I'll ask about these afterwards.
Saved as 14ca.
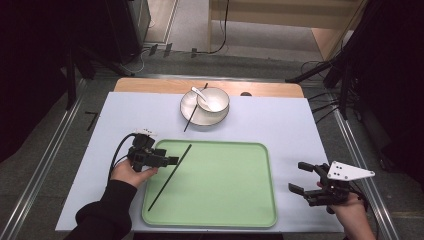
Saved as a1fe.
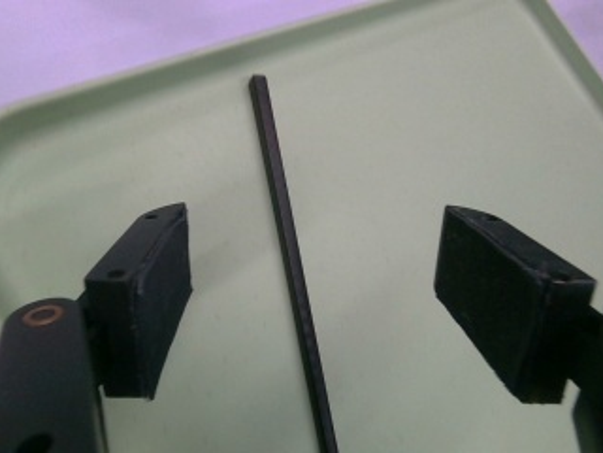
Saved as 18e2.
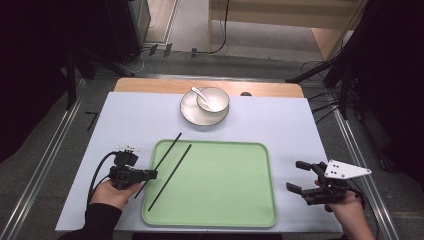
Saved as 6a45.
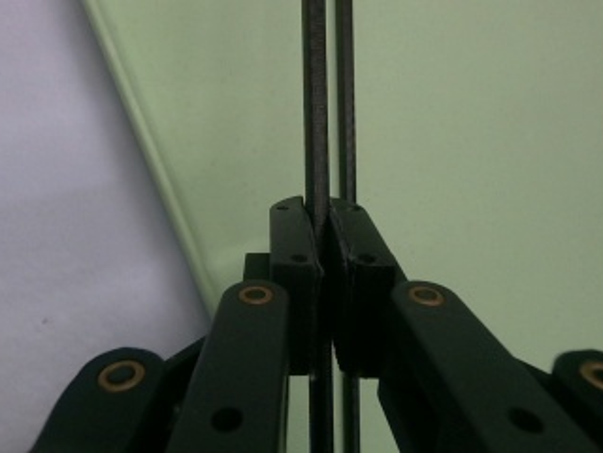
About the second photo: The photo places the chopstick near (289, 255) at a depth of 5.9 inches.
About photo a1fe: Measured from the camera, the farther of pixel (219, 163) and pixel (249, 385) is pixel (219, 163).
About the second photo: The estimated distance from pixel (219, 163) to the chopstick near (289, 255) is 1.7 inches.
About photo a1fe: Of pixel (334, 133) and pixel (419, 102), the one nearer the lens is pixel (334, 133).
